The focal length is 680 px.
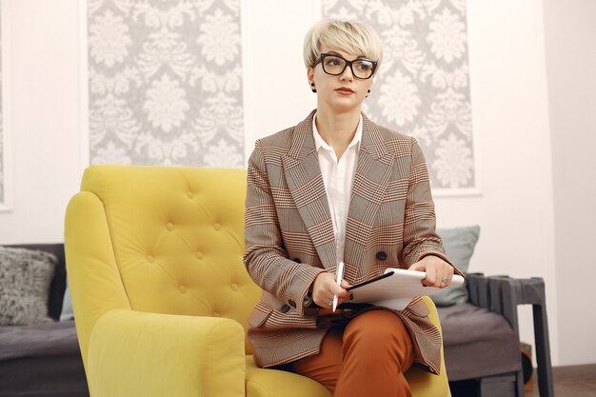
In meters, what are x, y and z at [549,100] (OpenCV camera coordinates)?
(1.37, -0.53, 3.70)

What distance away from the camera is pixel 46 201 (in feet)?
10.7

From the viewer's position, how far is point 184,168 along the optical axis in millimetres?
2150

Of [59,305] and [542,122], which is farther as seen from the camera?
[542,122]

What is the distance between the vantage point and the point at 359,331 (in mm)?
1433

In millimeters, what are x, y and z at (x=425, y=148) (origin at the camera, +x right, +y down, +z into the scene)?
(673, -267, 3598)

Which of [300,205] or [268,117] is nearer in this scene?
[300,205]

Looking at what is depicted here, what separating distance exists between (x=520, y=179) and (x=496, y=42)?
75 centimetres

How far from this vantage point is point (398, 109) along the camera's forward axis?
3594 millimetres

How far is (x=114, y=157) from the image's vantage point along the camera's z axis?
3.36 meters

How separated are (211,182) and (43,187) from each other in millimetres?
1473

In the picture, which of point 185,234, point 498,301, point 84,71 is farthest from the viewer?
point 84,71

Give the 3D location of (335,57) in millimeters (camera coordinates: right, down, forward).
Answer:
(95, -355, 1711)

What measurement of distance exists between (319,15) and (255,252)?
218cm

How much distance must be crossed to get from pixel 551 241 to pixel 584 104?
77cm

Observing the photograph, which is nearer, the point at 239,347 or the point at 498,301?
the point at 239,347

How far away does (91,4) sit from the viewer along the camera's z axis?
11.1 feet

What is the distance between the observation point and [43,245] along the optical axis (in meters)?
3.09

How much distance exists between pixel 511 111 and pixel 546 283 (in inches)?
37.1

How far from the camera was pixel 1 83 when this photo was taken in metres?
3.28

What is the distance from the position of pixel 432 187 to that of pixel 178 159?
133 centimetres

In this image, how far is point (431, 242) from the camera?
1.67 m

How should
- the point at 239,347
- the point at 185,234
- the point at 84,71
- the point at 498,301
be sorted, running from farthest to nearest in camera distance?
1. the point at 84,71
2. the point at 498,301
3. the point at 185,234
4. the point at 239,347
